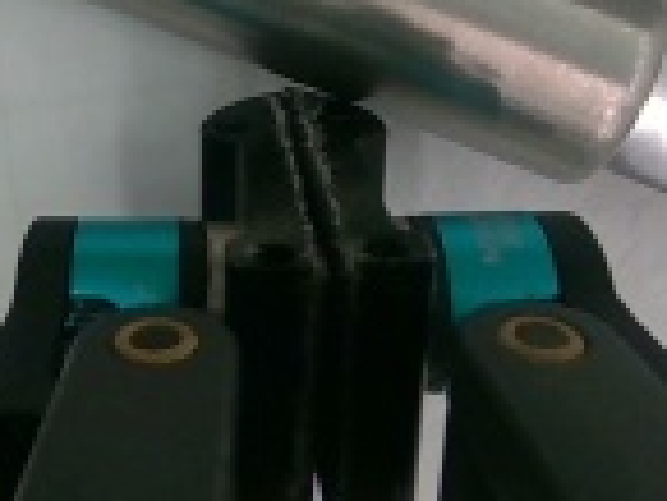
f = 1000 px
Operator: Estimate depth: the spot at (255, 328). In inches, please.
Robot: 2.7 in.
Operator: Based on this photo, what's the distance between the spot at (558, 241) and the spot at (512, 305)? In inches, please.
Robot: 0.4 in.
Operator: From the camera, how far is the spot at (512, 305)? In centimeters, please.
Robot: 7.2 cm.
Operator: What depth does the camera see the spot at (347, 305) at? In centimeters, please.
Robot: 7.0 cm.
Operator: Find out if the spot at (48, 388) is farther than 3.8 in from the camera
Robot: No.
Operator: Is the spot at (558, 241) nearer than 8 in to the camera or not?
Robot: Yes.
